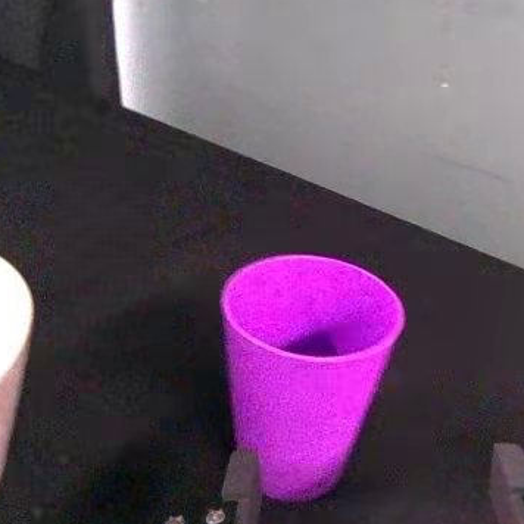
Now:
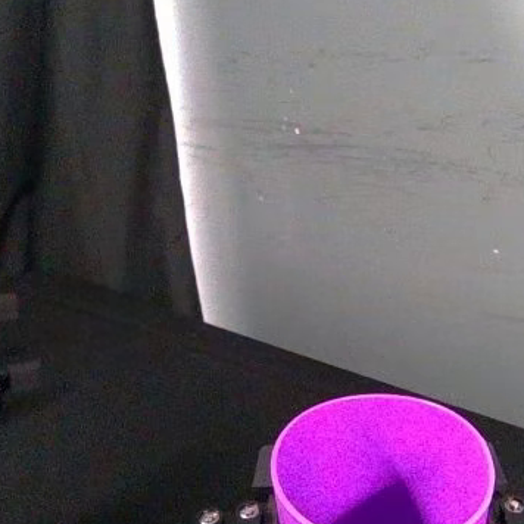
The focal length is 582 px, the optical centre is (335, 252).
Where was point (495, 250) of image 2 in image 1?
[446, 85]
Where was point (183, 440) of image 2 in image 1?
[91, 204]
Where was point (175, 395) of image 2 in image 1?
[86, 165]
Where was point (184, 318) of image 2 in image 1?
[103, 101]
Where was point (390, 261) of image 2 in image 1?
[334, 86]
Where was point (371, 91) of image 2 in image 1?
out of view
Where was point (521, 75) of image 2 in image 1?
out of view
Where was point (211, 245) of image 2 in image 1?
[139, 49]
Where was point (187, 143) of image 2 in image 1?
out of view
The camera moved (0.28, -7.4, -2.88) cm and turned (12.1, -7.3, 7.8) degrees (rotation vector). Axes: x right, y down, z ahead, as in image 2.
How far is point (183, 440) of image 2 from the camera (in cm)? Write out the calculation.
In image 1: (91, 204)
Lens distortion: small
With the camera's turn undone = (91, 204) rotated by (-12.1, 7.3, -7.8) degrees = (176, 354)
Parallax in y = 354 - 440 = -86 px
Pixels from centre = 354 - 252 = 102 px
Depth = (focal length * move down - pixels from centre * move ahead) / parallax = (582 * (-7.4) - 102 * (-2.88)) / (-86) = (-4306.8 - (-293.76)) / (-86) = -4013.04 / (-86) = 46.7 cm
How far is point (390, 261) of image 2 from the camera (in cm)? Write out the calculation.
In image 1: (334, 86)
Lens distortion: small
With the camera's turn undone = (334, 86) rotated by (-12.1, 7.3, -7.8) degrees = (394, 209)
Parallax in y = 209 - 261 = -52 px
Pixels from centre = 209 - 252 = -43 px
Depth = (focal length * move down - pixels from centre * move ahead) / parallax = (582 * (-7.4) - (-43) * (-2.88)) / (-52) = (-4306.8 - 123.84) / (-52) = -4430.64 / (-52) = 85.2 cm
